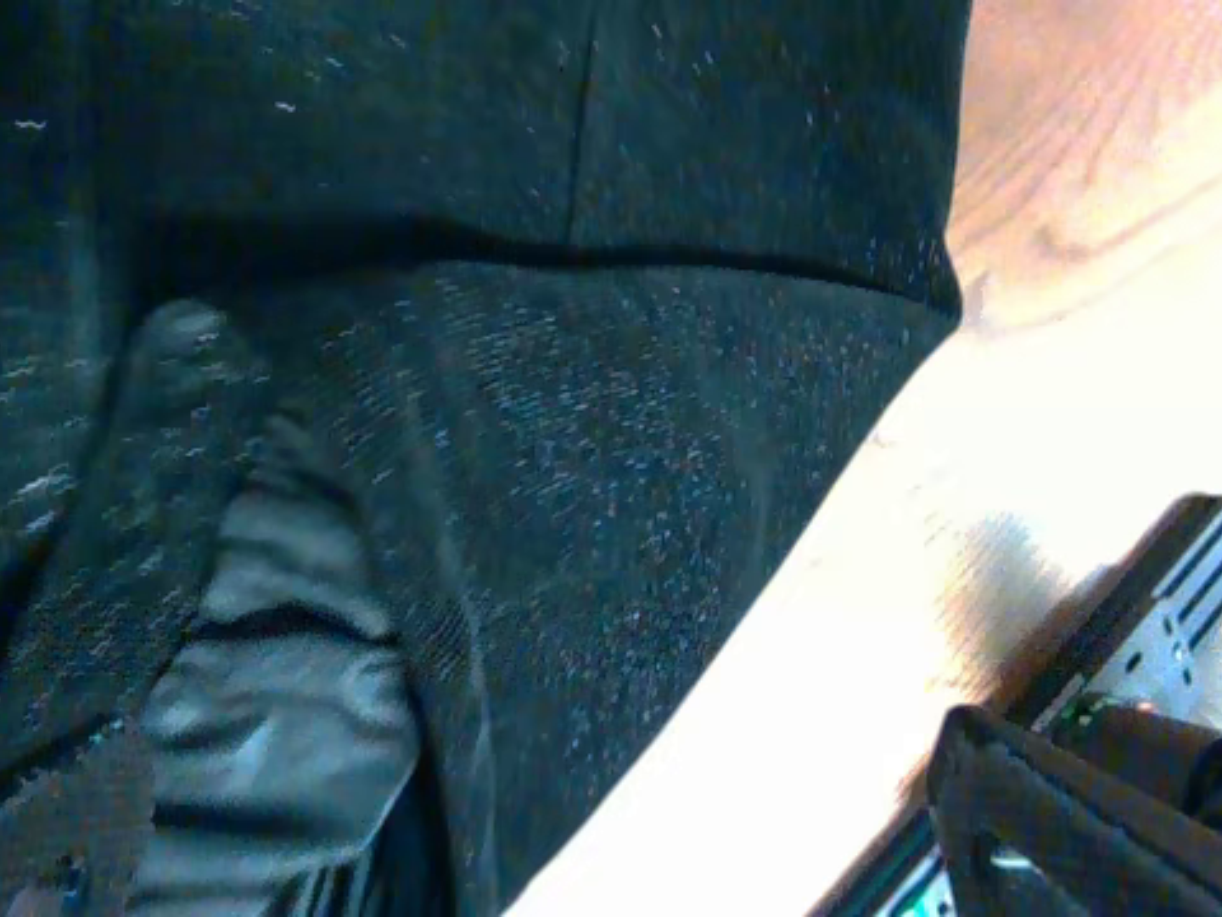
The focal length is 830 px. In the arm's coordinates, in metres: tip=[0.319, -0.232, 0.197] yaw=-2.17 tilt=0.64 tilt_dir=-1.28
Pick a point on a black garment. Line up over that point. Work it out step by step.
Black garment: pixel (553, 225)
Where the gripper would land: (279, 580)
Offset right in the image: about 0.098 m
Offset up in the image: about 0.125 m
Image right, in the arm's axes = (cos(yaw), sin(yaw)) = (cos(-2.17), sin(-2.17)) = (-0.564, -0.826)
Image up, in the arm's axes = (-sin(yaw), cos(yaw)) = (0.826, -0.564)
Move = offset right * image right + offset up * image up = 0.098 * (-0.564, -0.826) + 0.125 * (0.826, -0.564) = (0.048, -0.151) m
Target = tip + move = (0.319, -0.232) + (0.048, -0.151) = (0.367, -0.383) m
Distance to move = sqrt(0.048^2 + (-0.151)^2) = 0.158 m
Already lined up (within 0.02 m)? 0.158 >= 0.02, so no
